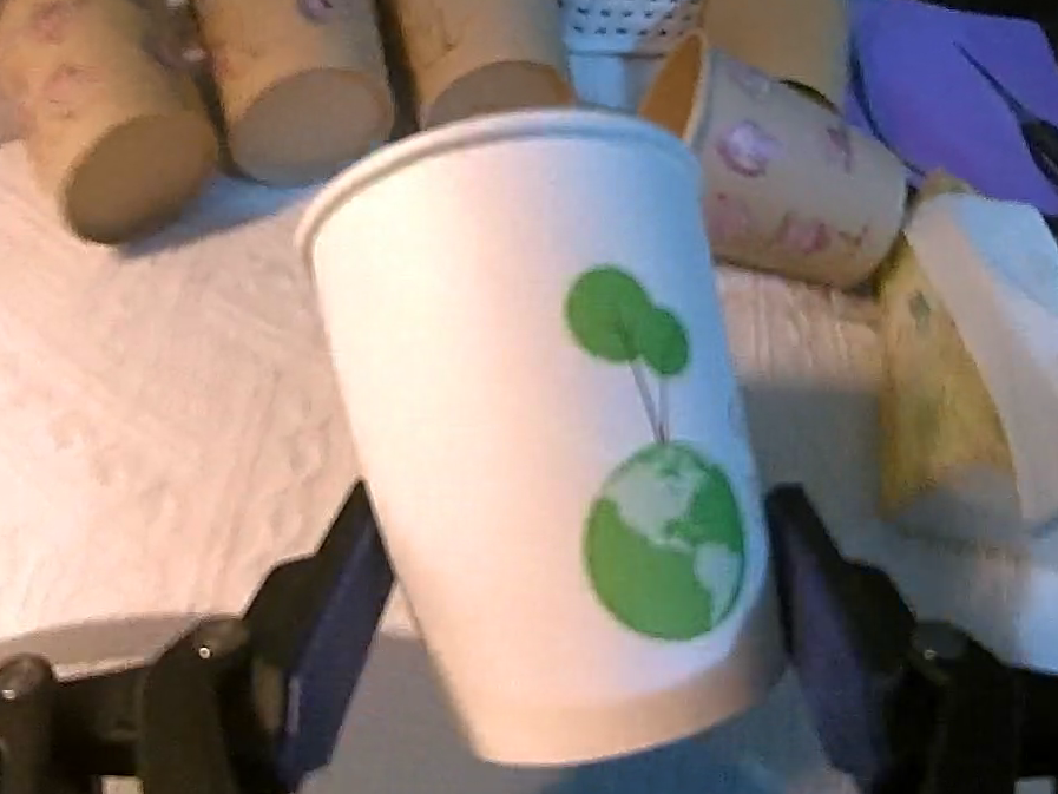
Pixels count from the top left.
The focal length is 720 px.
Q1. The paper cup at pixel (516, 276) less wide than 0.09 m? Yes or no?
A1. Yes

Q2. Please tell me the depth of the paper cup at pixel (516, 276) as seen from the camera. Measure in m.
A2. 0.094

